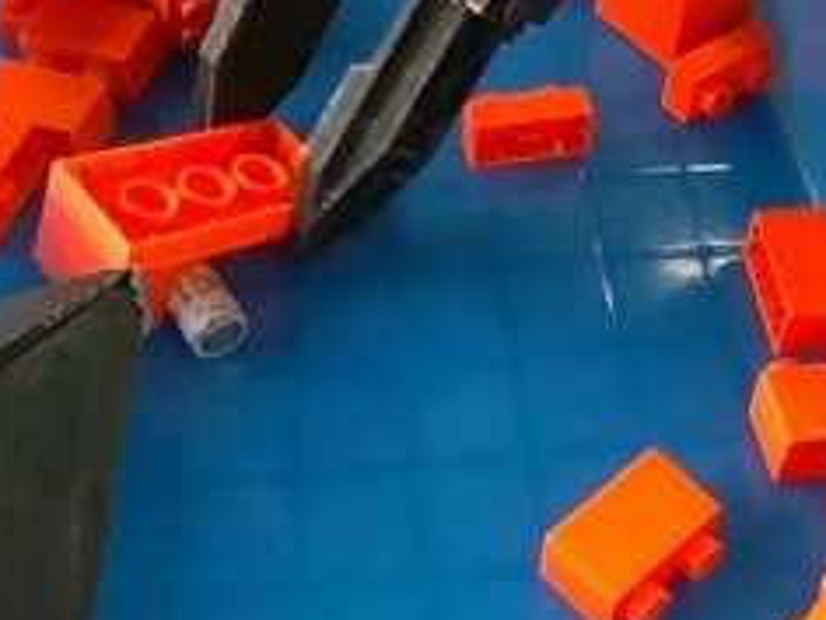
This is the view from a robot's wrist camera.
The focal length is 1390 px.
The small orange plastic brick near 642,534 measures 2.1 cm across.
